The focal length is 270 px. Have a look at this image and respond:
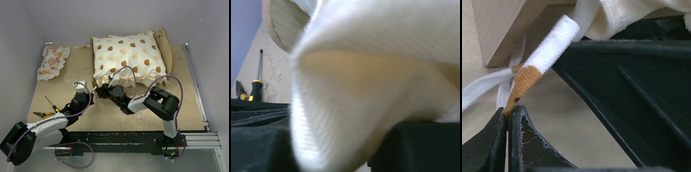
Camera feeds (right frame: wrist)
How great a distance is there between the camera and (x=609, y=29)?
0.14 m

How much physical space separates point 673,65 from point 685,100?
0.64 inches

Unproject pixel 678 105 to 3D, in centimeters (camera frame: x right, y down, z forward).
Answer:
(4.1, 0.8, 12.3)

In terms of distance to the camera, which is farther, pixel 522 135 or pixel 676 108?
pixel 676 108

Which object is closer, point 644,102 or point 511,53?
point 644,102

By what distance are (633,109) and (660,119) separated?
12 mm

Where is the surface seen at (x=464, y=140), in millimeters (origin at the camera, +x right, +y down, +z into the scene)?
(-82, 40, 192)

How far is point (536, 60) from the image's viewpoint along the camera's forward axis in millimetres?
129

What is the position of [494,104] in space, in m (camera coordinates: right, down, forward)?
(-0.064, 0.014, 0.208)

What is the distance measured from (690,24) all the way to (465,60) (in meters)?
0.16

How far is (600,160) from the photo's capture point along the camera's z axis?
241 millimetres

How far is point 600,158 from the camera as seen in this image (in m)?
0.24

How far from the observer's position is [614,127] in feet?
0.45

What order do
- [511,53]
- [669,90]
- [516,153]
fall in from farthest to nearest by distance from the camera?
[511,53]
[669,90]
[516,153]

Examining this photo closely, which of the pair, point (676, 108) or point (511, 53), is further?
point (511, 53)

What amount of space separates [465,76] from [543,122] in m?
0.07

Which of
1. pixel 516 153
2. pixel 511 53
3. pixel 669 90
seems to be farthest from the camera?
pixel 511 53

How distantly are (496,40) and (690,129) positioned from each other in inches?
4.59

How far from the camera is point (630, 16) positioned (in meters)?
0.14

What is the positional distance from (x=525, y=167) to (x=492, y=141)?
0.084ft

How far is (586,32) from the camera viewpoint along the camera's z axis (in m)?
0.15

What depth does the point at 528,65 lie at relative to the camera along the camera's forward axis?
0.13m

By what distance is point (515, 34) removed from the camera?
154 millimetres
